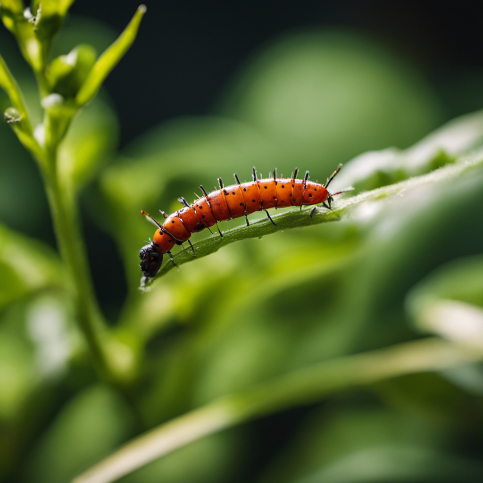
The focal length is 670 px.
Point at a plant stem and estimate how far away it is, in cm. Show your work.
Location: (77, 264)
Edges: (46, 148), (106, 376)
Size in the image = √((106 − 46)² + (376 − 148)²) = 236 px
Physical size ≈ 4.2 cm
Distance = focal length × physical size ÷ size in the image = 670 × 4.2 ÷ 236 = 11.9 cm
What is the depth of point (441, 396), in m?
0.14
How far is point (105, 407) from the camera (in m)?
0.16
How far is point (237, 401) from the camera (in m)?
0.13
